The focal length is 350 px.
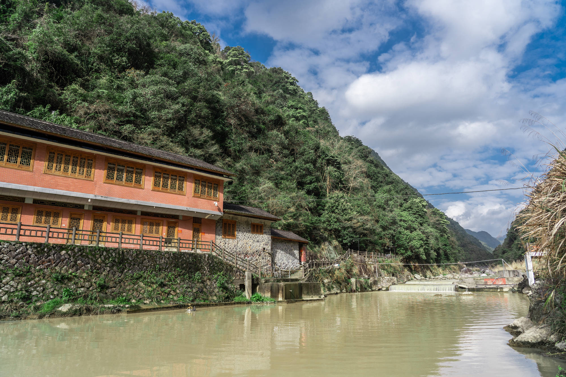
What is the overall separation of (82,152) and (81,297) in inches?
299

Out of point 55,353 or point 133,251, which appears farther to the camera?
point 133,251

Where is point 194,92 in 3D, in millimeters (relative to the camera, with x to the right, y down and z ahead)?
(-8788, -9590, 34531)

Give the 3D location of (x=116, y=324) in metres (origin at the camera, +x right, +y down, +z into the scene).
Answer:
(-5.48, 4.48, 11.42)

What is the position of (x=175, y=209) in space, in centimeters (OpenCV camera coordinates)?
(-636, 127, 2059)

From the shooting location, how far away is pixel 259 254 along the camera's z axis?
25141 mm

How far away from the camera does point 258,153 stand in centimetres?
4050

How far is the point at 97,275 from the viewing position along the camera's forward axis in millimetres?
14945

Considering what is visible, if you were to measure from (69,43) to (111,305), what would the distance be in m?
26.7

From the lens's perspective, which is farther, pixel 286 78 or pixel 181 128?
pixel 286 78

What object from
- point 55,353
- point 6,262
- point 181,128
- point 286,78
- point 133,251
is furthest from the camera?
point 286,78

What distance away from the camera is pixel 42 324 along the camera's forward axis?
11156 mm

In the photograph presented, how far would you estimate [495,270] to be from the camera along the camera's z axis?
56.0 metres

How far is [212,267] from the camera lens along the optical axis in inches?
763

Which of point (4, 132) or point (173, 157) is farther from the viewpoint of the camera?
point (173, 157)

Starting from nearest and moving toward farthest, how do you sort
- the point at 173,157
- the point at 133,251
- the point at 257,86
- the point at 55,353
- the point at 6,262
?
the point at 55,353, the point at 6,262, the point at 133,251, the point at 173,157, the point at 257,86

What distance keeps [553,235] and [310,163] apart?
34928 millimetres

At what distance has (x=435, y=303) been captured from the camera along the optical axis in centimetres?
2253

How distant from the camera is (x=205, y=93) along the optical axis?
35.4 m

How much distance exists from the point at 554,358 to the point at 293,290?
15.1m

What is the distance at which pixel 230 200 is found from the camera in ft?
100

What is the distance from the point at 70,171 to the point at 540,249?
19.0 m

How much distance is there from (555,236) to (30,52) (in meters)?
34.7
